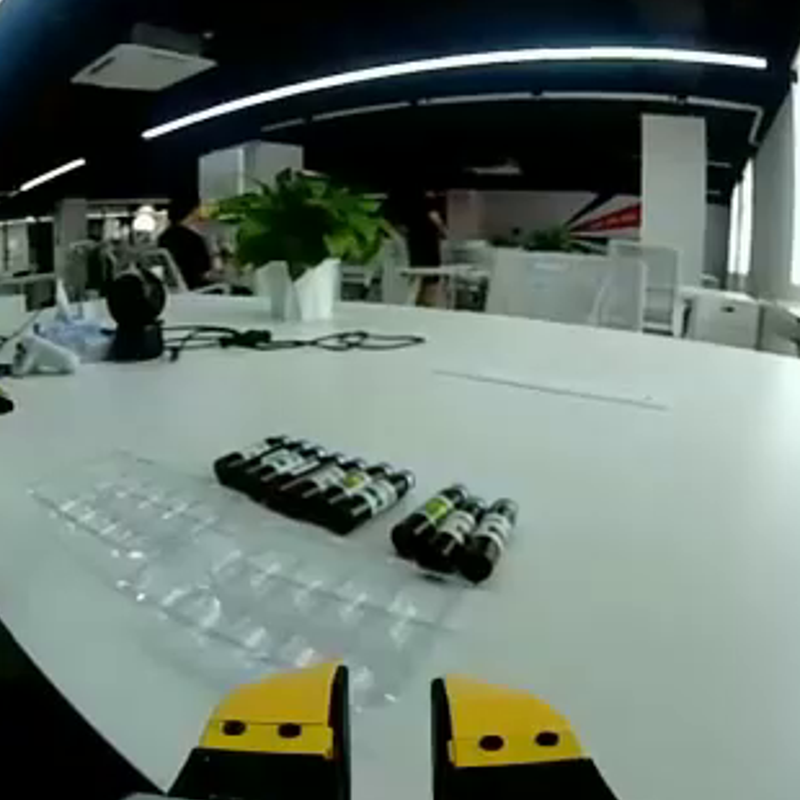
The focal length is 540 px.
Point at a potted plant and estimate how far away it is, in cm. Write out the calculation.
Position in the image: (308, 225)
Opposite edges: (256, 269), (365, 199)
Apparent span = sqrt((365 - 256)**2 + (269 - 199)**2) = 130 px
Physical span ~ 26.8 cm
Depth = focal length * physical span / apparent span = 540 * 26.8 / 130 = 111.3 cm
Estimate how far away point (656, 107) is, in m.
4.713
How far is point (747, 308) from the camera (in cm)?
261.3
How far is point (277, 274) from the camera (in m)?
1.121
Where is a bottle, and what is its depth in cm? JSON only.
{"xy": [483, 548], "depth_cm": 26.9}
